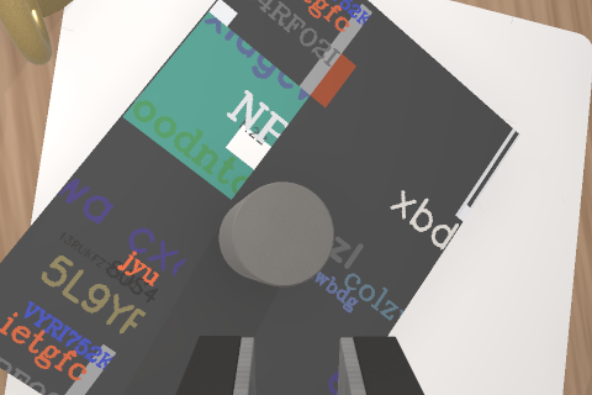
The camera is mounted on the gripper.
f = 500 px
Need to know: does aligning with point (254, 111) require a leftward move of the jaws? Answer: yes
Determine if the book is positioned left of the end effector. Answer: yes
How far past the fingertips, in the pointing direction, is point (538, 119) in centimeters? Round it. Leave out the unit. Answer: 21
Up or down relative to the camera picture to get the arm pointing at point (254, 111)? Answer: up
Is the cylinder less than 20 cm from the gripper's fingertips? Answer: yes
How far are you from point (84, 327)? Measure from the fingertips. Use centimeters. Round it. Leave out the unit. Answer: 15
